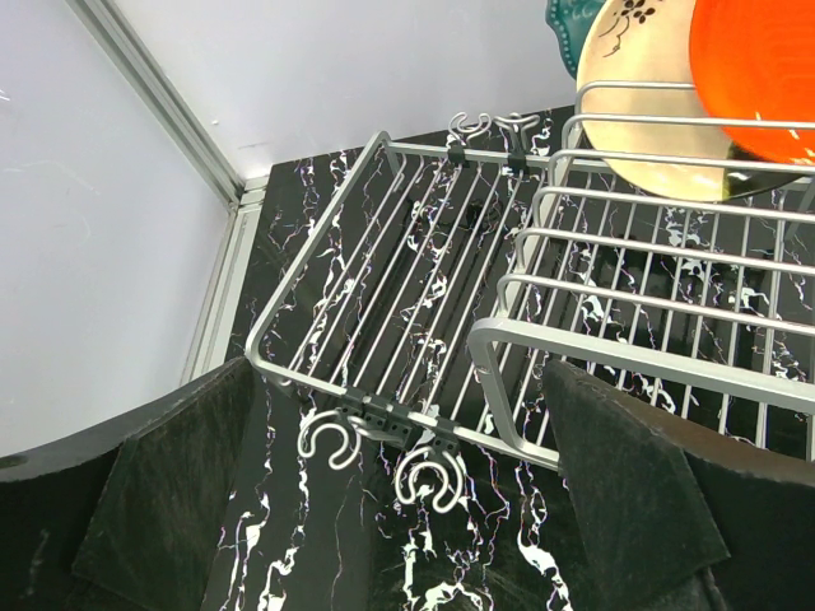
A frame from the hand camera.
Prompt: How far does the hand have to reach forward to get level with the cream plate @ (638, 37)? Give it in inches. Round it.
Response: 9 in.

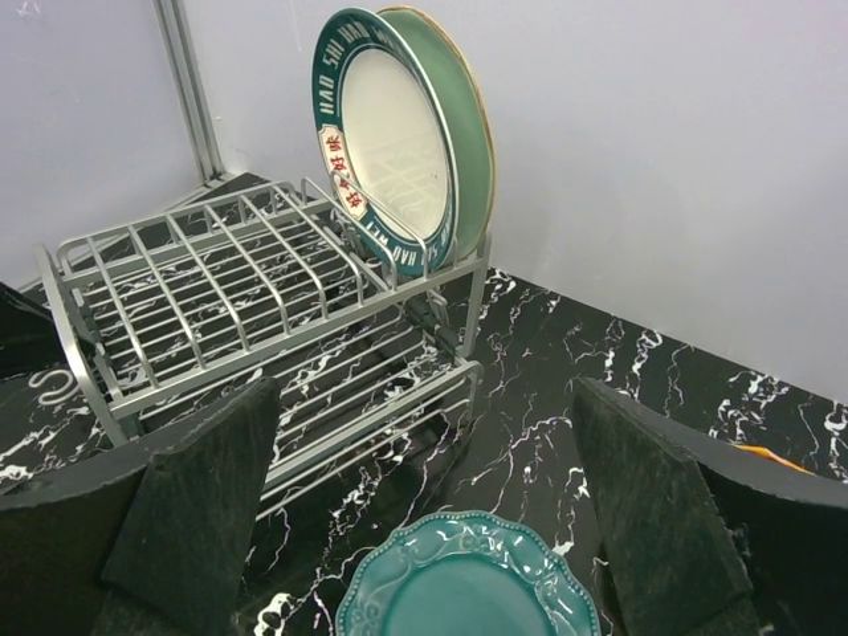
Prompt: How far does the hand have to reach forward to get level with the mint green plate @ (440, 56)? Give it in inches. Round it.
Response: 10 in.

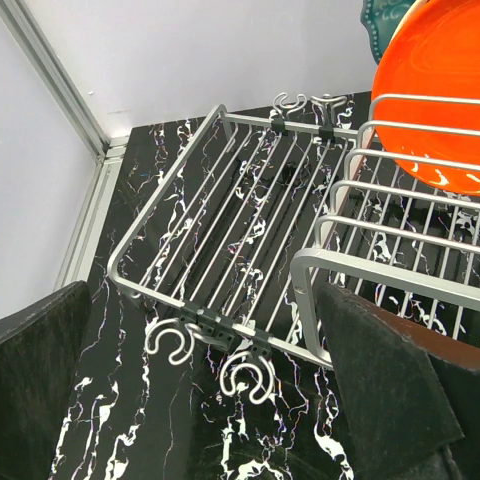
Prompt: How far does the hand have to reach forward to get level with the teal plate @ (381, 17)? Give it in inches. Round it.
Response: 10 in.

